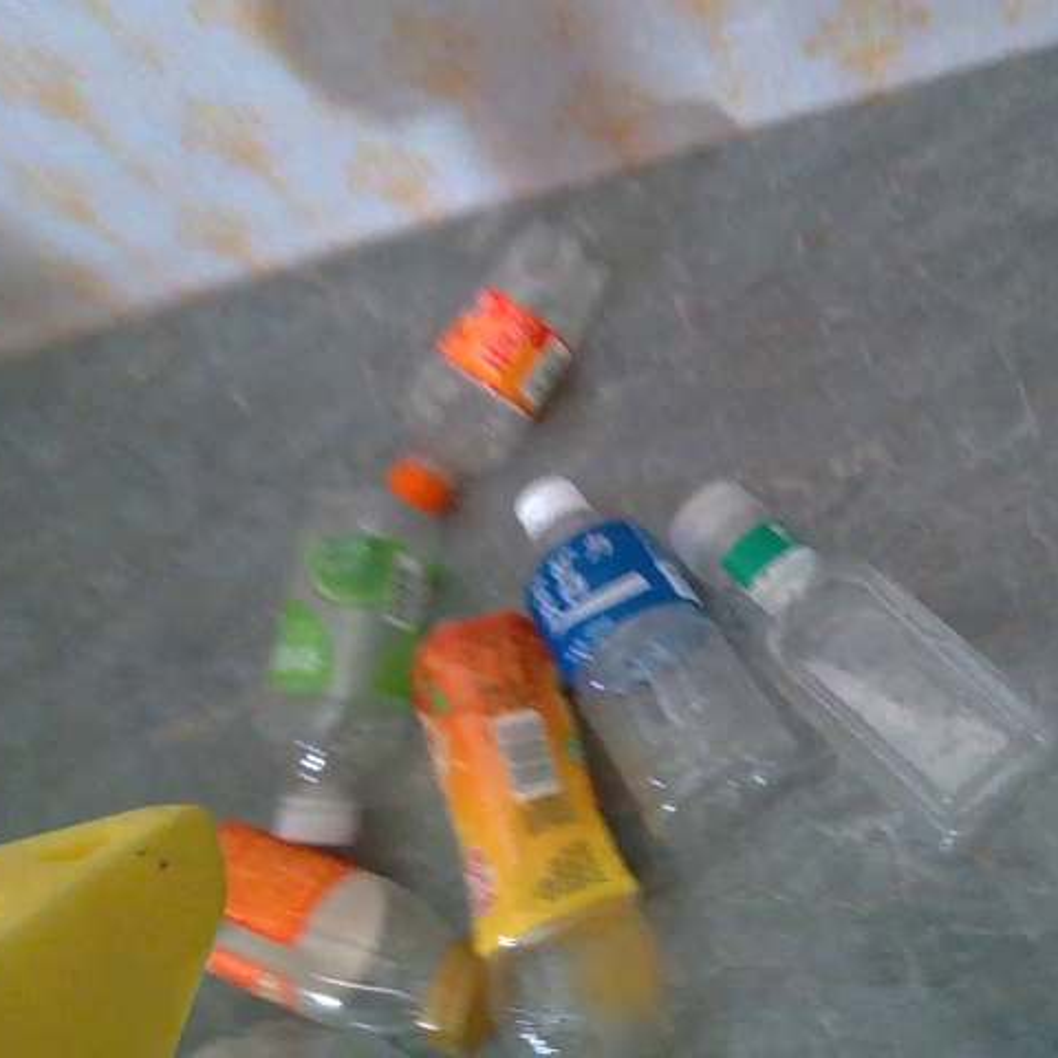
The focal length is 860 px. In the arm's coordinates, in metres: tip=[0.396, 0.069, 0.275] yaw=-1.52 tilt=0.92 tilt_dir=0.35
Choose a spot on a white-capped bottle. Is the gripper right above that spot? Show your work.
White-capped bottle: at (699, 748)
Spot straight below the gripper: (907, 882)
Offset right in the picture ≈ -0.063 m
Offset up in the picture ≈ 0.045 m
Picture right, in the arm's axes = (cos(yaw), sin(yaw)) = (cos(-1.52), sin(-1.52)) = (0.051, -0.999)
Picture up, in the arm's axes = (-sin(yaw), cos(yaw)) = (0.999, 0.051)
Move = offset right × picture right + offset up × picture up = -0.063 × (0.051, -0.999) + 0.045 × (0.999, 0.051) = (0.042, 0.065) m
Target = tip + move = (0.396, 0.069) + (0.042, 0.065) = (0.438, 0.134) m
Length of the move = √(0.042² + 0.065²) = 0.077 m
Lined up (within 0.02 m)? 0.077 ≥ 0.02, so no
